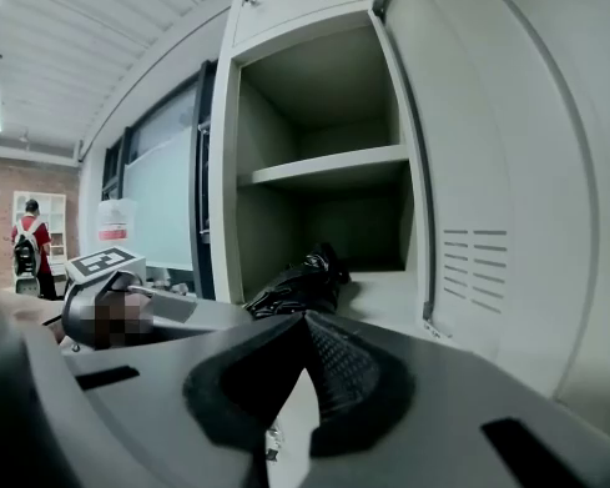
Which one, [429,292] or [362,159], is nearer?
[429,292]

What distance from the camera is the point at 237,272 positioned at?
26.8 cm

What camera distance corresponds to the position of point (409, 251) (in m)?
0.339

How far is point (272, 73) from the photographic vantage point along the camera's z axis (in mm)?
266

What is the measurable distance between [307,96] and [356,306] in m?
0.440

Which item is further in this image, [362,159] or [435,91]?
[362,159]

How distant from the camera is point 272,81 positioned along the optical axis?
0.956 feet

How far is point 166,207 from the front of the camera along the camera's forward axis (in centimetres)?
148.6

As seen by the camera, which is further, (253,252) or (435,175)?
(253,252)

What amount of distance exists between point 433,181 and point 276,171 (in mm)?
211

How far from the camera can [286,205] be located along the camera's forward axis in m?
0.471

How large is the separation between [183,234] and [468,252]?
1.698 m

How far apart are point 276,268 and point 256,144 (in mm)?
261

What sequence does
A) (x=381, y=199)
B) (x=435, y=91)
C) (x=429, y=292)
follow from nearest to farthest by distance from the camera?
(x=435, y=91), (x=429, y=292), (x=381, y=199)

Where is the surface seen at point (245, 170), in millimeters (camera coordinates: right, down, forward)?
(-106, -127, 305)

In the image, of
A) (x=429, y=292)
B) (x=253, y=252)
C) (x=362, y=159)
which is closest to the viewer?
(x=429, y=292)

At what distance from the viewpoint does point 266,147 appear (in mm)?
360

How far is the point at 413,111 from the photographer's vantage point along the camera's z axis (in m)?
0.153

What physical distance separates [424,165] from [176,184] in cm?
180.9

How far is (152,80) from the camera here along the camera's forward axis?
1.160m

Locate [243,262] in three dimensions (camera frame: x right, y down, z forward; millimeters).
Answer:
(-100, 32, 304)

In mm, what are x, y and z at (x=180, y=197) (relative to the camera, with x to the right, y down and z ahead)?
(-1053, -360, 1388)

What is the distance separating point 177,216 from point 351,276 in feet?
5.180
